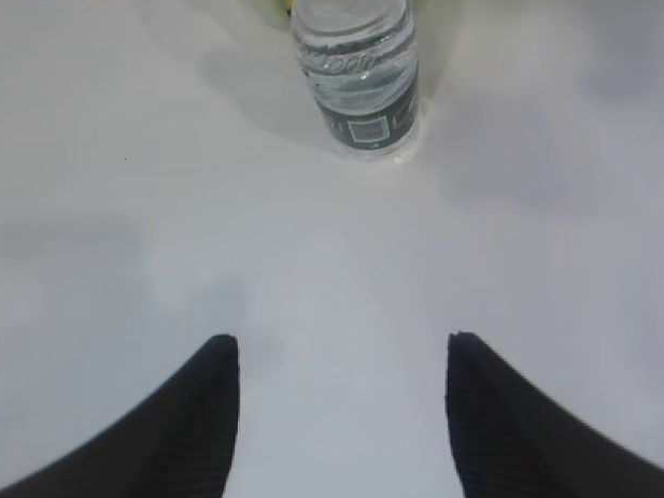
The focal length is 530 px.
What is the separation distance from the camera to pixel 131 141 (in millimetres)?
381

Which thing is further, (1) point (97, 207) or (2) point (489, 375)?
(1) point (97, 207)

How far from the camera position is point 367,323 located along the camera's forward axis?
33.0 centimetres

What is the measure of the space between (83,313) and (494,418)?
338mm

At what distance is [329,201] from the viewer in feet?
1.141

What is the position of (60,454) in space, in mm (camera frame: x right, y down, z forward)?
(-175, 133, 350)

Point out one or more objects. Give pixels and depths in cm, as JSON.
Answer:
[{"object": "bottle", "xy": [358, 73], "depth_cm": 23.9}]

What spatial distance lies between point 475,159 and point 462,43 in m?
0.081

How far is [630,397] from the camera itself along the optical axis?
0.298 metres

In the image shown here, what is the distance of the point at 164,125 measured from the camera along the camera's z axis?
1.242 feet

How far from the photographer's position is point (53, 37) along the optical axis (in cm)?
40.7

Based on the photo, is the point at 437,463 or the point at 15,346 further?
the point at 15,346

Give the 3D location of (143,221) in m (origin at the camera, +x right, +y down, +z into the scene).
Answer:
(-0.131, -0.020, 0.368)

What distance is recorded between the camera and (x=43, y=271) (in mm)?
375

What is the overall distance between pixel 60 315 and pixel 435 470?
0.867ft

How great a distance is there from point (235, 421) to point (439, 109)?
0.278m

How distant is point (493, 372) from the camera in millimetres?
98

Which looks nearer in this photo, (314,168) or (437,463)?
(437,463)
